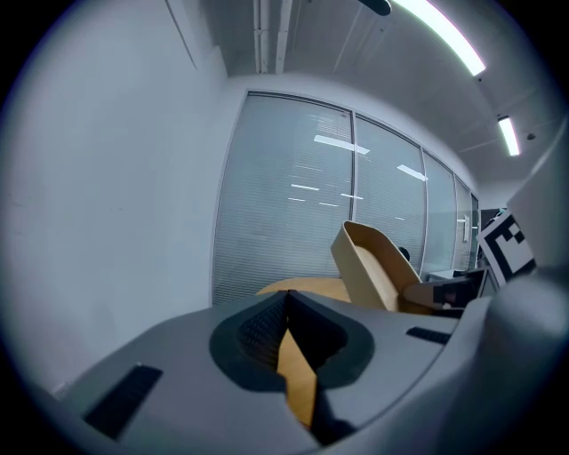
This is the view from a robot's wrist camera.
How far away does the point at (x=324, y=243) sit from the point where this was shot?
[A] 57.6 centimetres
[B] 101.2 centimetres
[C] 177.8 centimetres
Answer: B
Can you tell how far the point at (x=253, y=123) is from the camera?
[A] 21.1 centimetres
[B] 44.1 centimetres
[C] 92.1 centimetres
Answer: C
Estimate how far from the lens the point at (x=382, y=291) is.
[A] 16.4 centimetres
[B] 32.3 centimetres
[C] 11.7 centimetres
[D] 23.0 centimetres
Answer: A
From the camera, how far is the point at (x=318, y=116)?
[A] 97.8 centimetres
[B] 45.1 centimetres
[C] 66.5 centimetres
[D] 144.0 centimetres
Answer: A
Does the point at (x=317, y=254) sit beyond the 210 centimetres mark from the camera?
[A] No
[B] Yes
Answer: A
Let me know the depth of the point at (x=395, y=280).
[A] 78.0 centimetres
[B] 17.5 centimetres
[C] 36.9 centimetres
[D] 164.8 centimetres
Answer: B
